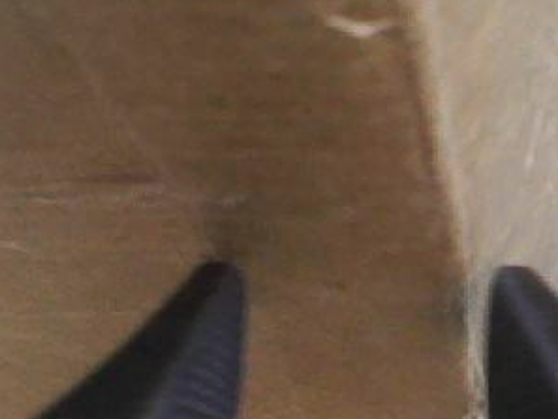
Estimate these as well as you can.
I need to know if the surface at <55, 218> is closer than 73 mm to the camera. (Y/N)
N
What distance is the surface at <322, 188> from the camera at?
110 mm
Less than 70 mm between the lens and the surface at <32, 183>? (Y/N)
N
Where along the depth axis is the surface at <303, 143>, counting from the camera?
103 mm
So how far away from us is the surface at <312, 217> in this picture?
116 mm
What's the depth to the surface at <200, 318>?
104 mm
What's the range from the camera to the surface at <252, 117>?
99 mm
